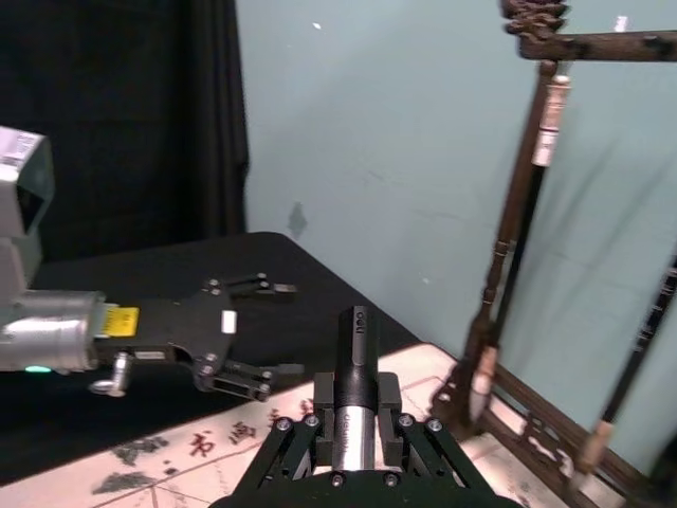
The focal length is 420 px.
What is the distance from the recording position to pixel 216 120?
810 mm

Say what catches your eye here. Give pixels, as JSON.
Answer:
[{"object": "water-based marker", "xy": [355, 365]}]

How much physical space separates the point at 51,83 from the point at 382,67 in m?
0.540

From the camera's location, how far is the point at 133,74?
0.732 m

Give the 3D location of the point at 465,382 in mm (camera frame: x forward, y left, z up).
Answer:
(336, -105, -104)

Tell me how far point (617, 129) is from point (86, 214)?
80.7 centimetres

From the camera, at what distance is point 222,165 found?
84.5 cm

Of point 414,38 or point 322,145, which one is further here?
point 322,145

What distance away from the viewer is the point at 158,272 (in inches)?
25.22

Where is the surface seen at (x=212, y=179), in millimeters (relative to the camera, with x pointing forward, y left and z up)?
(842, 251, 151)

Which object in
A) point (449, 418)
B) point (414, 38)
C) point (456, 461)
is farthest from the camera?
point (414, 38)

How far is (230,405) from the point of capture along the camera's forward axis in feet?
1.332

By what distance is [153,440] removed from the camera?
0.363m

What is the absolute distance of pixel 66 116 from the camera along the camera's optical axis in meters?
0.690

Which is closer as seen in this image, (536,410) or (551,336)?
(536,410)

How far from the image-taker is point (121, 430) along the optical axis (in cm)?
36.9

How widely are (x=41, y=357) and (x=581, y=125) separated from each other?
1.411 ft

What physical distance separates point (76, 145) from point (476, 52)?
663 mm
